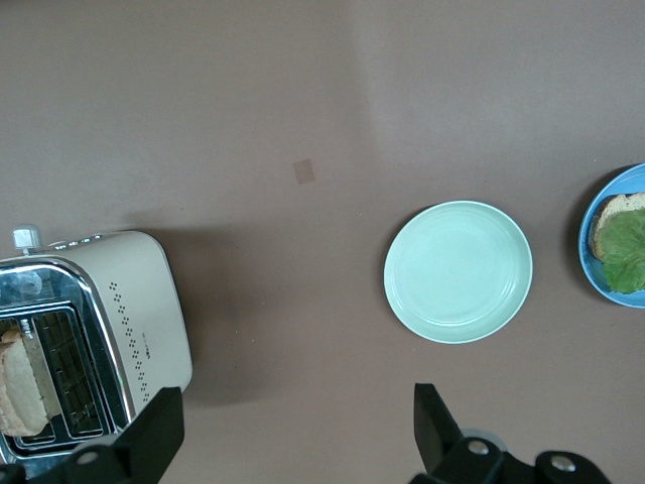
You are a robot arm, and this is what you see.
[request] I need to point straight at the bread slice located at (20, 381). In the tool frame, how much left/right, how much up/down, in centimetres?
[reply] left 28 centimetres, down 9 centimetres
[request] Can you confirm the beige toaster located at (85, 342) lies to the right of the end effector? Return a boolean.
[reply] false
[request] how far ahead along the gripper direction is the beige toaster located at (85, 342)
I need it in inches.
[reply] 9 inches
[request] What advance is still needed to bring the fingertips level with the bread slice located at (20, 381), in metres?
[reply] 0.20 metres
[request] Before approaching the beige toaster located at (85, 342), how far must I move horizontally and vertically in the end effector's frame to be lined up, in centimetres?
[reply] left 23 centimetres, down 5 centimetres
